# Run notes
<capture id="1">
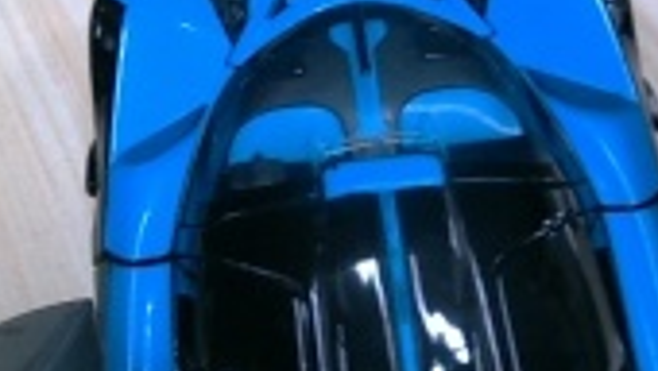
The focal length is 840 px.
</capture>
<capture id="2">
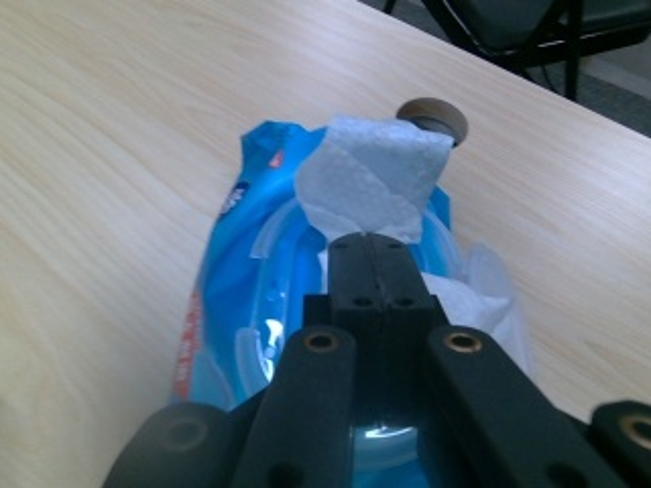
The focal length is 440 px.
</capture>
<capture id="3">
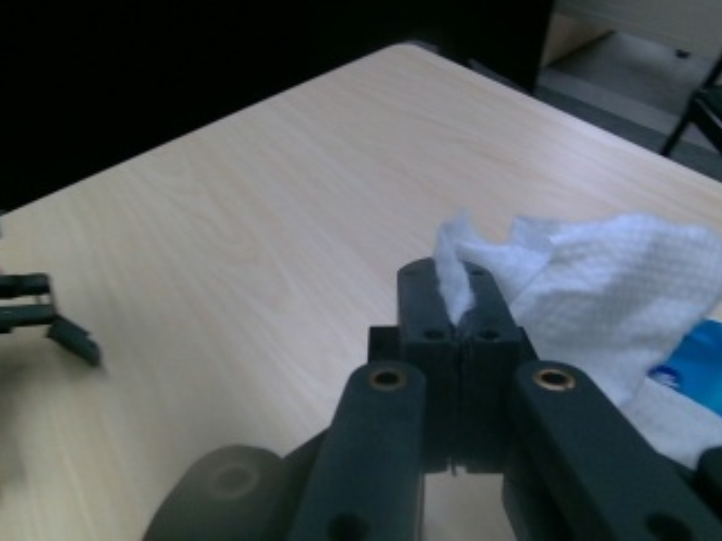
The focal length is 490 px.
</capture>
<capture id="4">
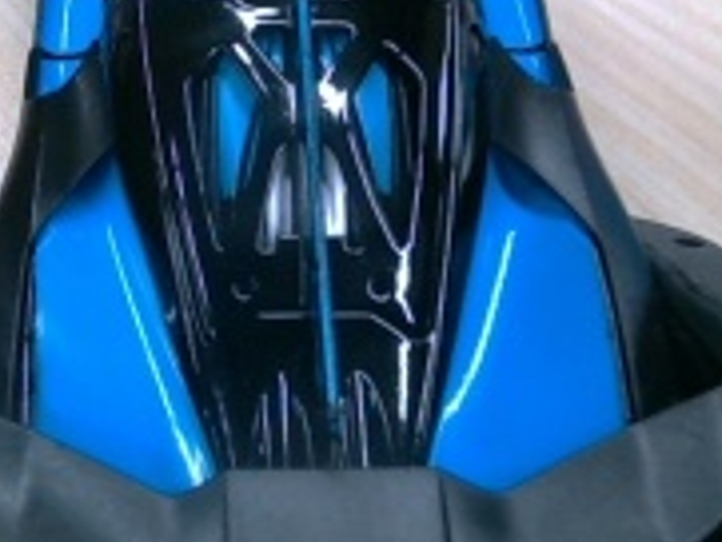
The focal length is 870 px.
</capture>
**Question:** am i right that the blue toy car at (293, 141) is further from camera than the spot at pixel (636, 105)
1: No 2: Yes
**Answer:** 1

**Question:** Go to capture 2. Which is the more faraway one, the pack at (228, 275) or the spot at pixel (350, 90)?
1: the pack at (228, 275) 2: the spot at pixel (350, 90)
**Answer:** 2

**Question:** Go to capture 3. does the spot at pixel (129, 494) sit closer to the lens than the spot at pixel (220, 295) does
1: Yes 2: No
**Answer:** 1

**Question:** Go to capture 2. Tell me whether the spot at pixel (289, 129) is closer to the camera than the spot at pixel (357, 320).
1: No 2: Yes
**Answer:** 1

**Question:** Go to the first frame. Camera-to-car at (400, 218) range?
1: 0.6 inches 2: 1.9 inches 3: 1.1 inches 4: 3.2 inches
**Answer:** 4

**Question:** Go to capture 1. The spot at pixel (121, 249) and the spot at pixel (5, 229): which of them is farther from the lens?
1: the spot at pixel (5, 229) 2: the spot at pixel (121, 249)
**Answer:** 1

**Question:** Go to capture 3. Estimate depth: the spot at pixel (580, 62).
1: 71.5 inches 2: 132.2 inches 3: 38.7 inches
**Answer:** 1

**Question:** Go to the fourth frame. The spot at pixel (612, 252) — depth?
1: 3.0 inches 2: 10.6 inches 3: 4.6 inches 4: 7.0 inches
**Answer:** 1

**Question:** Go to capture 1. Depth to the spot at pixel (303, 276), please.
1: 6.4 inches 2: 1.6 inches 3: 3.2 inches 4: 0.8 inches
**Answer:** 3

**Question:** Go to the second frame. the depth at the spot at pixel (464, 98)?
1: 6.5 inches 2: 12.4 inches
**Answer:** 2

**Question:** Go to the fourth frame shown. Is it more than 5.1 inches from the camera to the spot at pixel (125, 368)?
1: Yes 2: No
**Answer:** 2

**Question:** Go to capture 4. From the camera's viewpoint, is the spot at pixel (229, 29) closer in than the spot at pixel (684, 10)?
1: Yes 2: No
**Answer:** 1

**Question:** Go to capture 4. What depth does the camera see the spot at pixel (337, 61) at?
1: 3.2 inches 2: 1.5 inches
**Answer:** 1

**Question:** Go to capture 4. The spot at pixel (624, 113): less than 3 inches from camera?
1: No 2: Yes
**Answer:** 1

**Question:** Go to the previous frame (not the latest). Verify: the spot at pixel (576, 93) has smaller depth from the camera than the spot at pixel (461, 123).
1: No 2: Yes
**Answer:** 1

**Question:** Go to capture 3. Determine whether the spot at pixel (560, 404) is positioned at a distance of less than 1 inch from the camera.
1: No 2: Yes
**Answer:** 1

